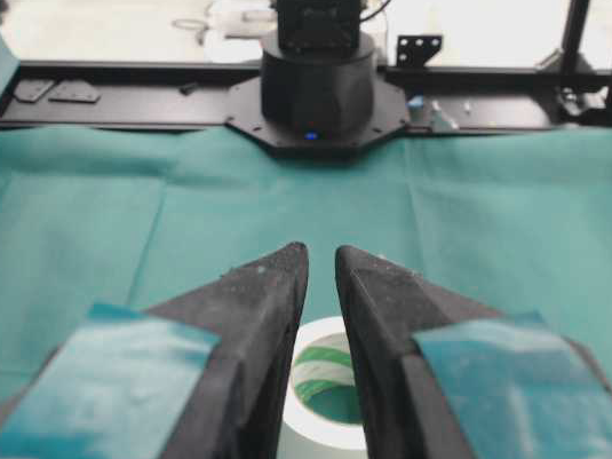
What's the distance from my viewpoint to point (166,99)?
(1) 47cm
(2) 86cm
(2)

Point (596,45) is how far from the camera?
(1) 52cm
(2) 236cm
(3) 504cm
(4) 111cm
(4)

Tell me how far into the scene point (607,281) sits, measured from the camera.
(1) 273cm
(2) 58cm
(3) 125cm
(2)

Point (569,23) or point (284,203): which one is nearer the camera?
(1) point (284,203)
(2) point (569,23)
(1)

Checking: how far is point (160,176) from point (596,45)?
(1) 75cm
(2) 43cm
(1)

